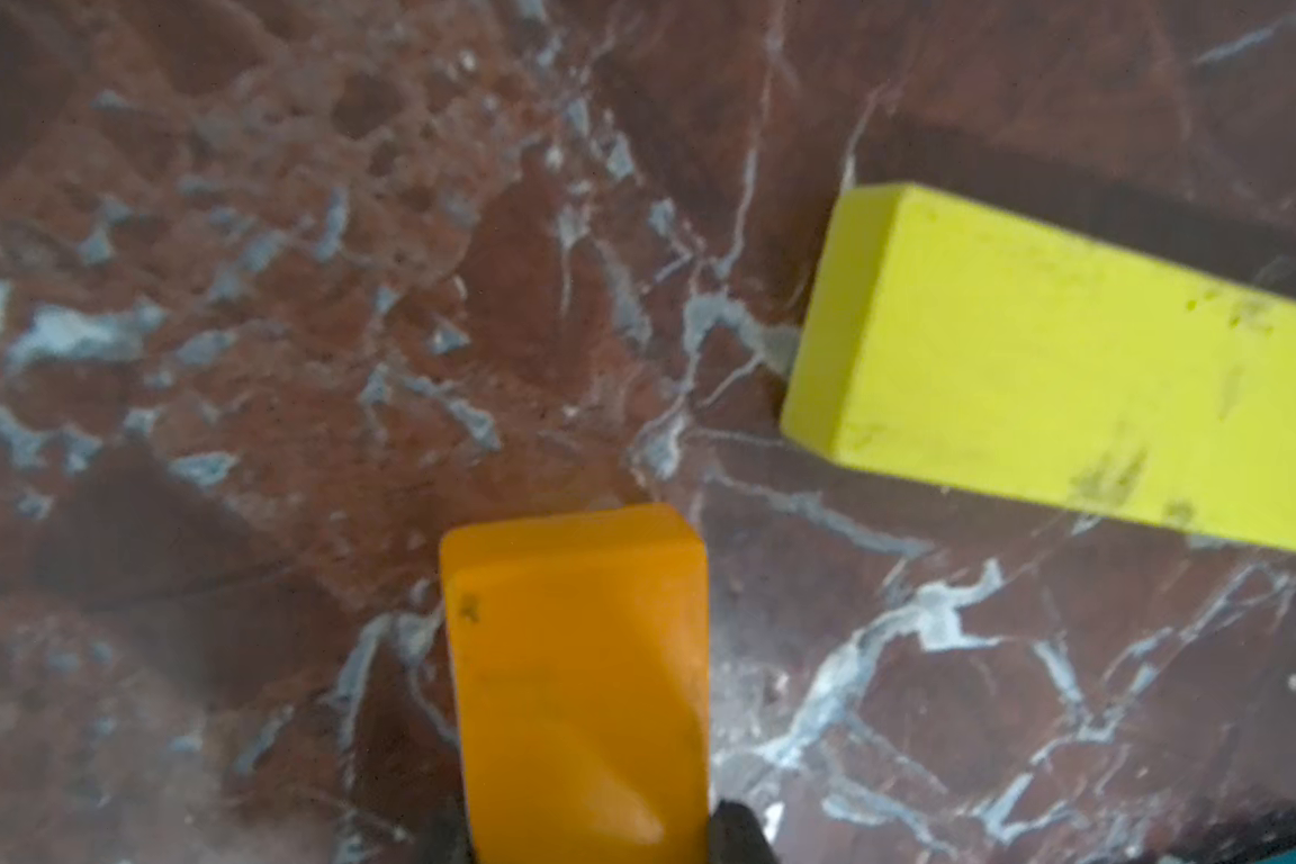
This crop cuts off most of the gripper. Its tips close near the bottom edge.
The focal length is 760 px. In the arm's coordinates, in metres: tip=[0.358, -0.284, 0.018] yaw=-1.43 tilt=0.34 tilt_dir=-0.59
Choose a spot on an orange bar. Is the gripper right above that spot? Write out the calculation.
Orange bar: pixel (578, 704)
Spot straight below the gripper: (594, 845)
Gap right in the picture ~ -0.003 m
Gap up in the picture ~ 0.024 m
Picture right, in the arm's axes = (cos(yaw), sin(yaw)) = (cos(-1.43), sin(-1.43)) = (0.140, -0.990)
Picture up, in the arm's axes = (-sin(yaw), cos(yaw)) = (0.990, 0.140)
Move = gap right * picture right + gap up * picture up = -0.003 * (0.140, -0.990) + 0.024 * (0.990, 0.140) = (0.023, 0.006) m
New position = tip + move = (0.358, -0.284) + (0.023, 0.006) = (0.381, -0.278) m
Length of the move = sqrt(0.023**2 + 0.006**2) = 0.024 m
Lined up (within 0.02 m)? 0.024 >= 0.02, so no
